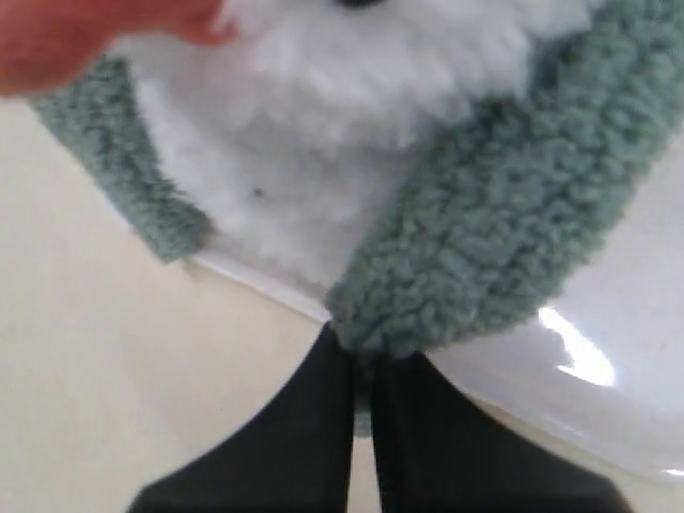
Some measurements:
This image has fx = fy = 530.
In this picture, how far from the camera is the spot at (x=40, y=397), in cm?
About 22.1 centimeters.
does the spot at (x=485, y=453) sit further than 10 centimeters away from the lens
No.
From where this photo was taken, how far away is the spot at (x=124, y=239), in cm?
About 22.6 centimeters.
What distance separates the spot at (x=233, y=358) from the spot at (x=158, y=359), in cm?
About 3.2 centimeters.
